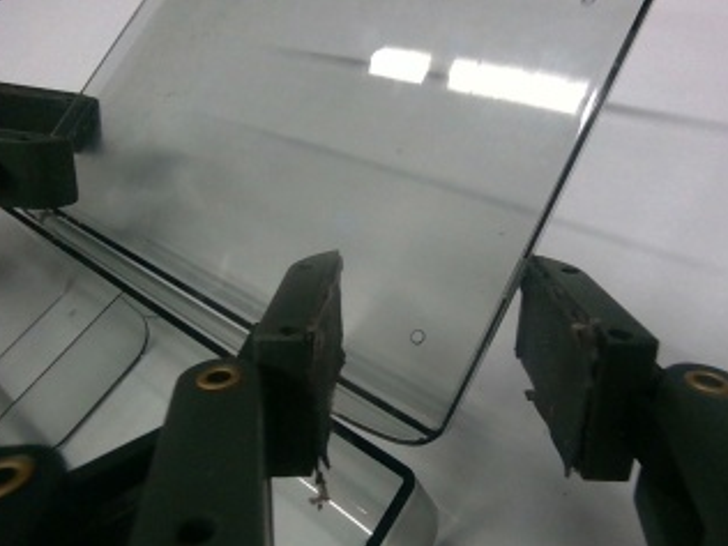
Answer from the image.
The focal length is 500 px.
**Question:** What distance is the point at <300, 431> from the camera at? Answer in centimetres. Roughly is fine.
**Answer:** About 7 centimeters.

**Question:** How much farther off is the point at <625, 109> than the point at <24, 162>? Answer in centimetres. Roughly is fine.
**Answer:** About 3 centimeters.

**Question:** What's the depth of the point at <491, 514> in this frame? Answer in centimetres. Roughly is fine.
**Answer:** About 12 centimeters.

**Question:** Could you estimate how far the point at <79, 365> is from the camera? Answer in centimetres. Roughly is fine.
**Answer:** About 18 centimeters.

